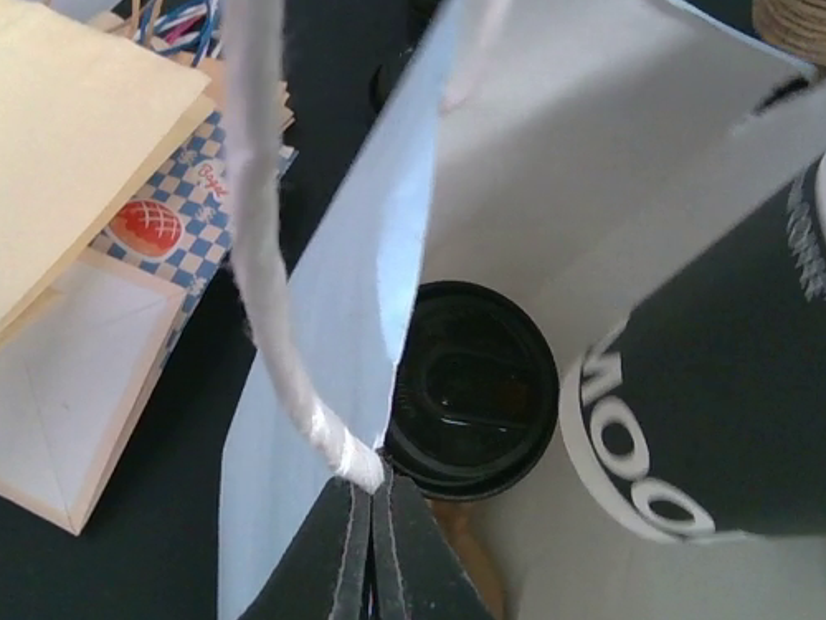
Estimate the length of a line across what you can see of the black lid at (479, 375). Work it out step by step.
Physical size ≈ 8.0 cm
Endpoints: (460, 497), (493, 292)
Size in pixels = √((493 - 460)² + (497 - 292)²) = 208 px
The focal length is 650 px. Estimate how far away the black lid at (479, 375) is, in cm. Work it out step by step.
Distance = focal length × physical size / size in pixels = 650 × 8.0 / 208 = 25.0 cm
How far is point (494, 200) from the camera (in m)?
0.265
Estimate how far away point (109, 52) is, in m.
0.432
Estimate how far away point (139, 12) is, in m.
0.567
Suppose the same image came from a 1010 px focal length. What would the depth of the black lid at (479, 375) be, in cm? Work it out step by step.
Distance = focal length × physical size / size in pixels = 1010 × 8.0 / 208 = 38.8 cm
